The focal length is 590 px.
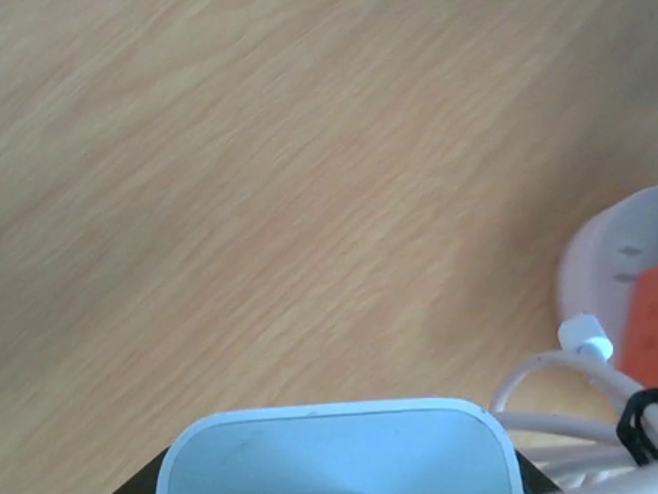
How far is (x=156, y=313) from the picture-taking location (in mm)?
246

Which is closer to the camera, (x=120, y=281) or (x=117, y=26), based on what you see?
(x=120, y=281)

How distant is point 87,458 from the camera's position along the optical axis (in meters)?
0.227

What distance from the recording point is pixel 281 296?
25.5cm

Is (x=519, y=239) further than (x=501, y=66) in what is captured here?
No

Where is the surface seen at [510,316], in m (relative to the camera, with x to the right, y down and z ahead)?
(0.083, 0.032, 0.266)

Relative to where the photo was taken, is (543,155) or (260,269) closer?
(260,269)

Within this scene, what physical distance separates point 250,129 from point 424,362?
5.20 inches

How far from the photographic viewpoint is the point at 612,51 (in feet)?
1.036

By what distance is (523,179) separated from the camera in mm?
287

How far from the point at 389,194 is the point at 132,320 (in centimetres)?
12.7

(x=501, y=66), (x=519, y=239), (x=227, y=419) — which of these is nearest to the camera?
(x=227, y=419)

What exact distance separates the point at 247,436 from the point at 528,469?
0.039 meters

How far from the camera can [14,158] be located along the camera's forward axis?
25.7 cm

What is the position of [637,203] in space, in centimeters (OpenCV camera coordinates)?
(13.6, -1.9, 25.7)

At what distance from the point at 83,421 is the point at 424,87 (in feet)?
0.708

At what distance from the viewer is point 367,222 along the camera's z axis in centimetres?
27.0

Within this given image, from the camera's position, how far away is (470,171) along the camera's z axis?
0.931ft

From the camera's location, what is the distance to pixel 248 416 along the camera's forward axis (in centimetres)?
7.4

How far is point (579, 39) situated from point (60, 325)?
29.2 centimetres

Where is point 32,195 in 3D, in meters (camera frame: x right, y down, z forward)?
(-0.127, -0.022, 0.253)

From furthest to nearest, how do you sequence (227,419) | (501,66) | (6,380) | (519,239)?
(501,66), (519,239), (6,380), (227,419)

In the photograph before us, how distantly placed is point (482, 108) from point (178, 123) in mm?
148
